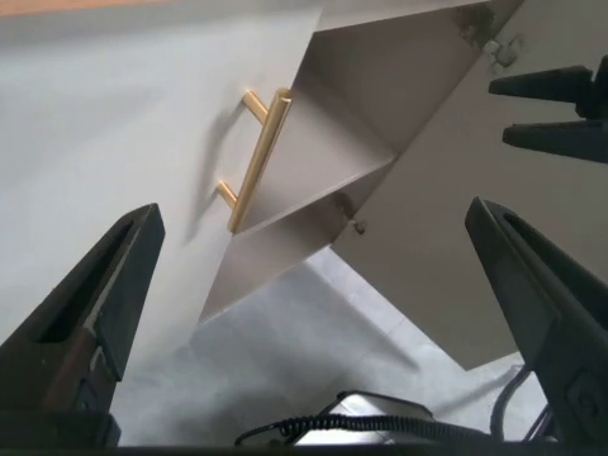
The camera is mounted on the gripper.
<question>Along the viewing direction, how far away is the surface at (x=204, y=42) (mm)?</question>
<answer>Approximately 208 millimetres.</answer>
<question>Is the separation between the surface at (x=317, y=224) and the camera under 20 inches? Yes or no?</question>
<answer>no</answer>
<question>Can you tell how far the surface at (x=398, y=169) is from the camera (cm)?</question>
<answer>Estimated at 76.2 centimetres.</answer>
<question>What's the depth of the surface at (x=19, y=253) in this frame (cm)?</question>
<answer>Looks like 22.8 centimetres.</answer>
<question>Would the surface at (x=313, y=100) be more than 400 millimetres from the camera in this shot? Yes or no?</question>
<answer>yes</answer>
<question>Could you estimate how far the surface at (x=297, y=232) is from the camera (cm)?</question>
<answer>I'd say 95.2 centimetres.</answer>
